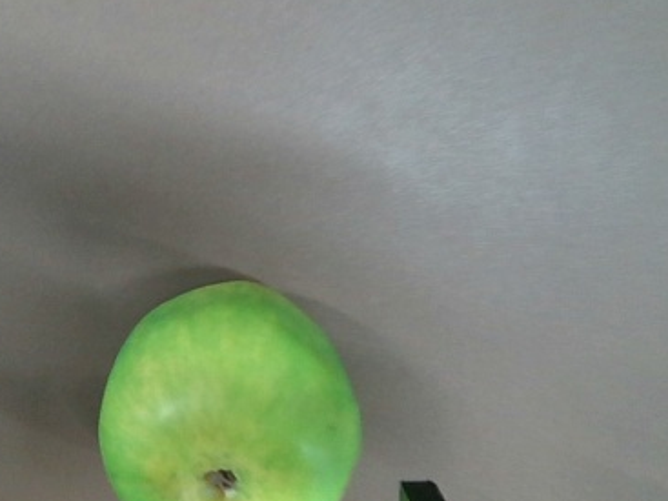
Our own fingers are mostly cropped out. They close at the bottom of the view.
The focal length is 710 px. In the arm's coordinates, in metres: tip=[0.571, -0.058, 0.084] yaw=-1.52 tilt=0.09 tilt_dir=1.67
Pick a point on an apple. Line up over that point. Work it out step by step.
Apple: pixel (230, 423)
Going straight down, the gripper lands at: (203, 461)
Error right in the image ≈ 0.007 m
Error up in the image ≈ 0.010 m
Image right, in the arm's axes = (cos(yaw), sin(yaw)) = (cos(-1.52), sin(-1.52)) = (0.051, -0.999)
Image up, in the arm's axes = (-sin(yaw), cos(yaw)) = (0.999, 0.051)
Move = error right · image right + error up · image up = 0.007 · (0.051, -0.999) + 0.010 · (0.999, 0.051) = (0.010, -0.006) m
Goal = tip + move = (0.571, -0.058) + (0.010, -0.006) = (0.581, -0.064) m
Length of the move = √(0.010² + (-0.006)²) = 0.012 m
Already lined up (within 0.02 m)? 0.012 < 0.02, so yes
